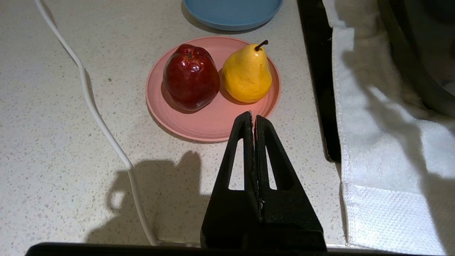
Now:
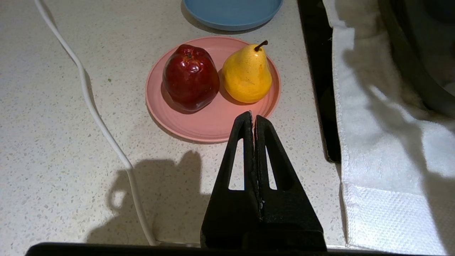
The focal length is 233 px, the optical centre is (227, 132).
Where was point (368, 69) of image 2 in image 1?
[367, 69]
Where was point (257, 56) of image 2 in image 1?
[257, 55]
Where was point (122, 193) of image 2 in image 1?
[122, 193]
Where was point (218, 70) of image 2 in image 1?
[218, 70]
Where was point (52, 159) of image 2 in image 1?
[52, 158]
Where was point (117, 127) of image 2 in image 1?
[117, 126]
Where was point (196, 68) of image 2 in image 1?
[196, 67]
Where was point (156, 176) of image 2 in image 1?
[156, 176]
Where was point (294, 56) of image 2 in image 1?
[294, 56]
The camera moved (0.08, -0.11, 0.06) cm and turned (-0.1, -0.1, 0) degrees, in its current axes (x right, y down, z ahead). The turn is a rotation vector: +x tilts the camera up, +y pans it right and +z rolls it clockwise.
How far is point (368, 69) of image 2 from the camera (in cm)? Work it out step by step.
Match in image 1: (367, 69)
Lens distortion: small
Corrected for the turn = (367, 69) rotated by (0.1, 0.1, 0) degrees = (368, 68)
Shift in y = 68 - 69 = -1 px, too small to triangulate
Estimated depth: about 37.1 cm
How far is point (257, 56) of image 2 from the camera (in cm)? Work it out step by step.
Match in image 1: (257, 55)
Lens distortion: small
Corrected for the turn = (257, 55) rotated by (0.1, 0.1, 0) degrees = (257, 55)
Shift in y = 55 - 56 = -1 px, too small to triangulate
Estimated depth: about 27.4 cm
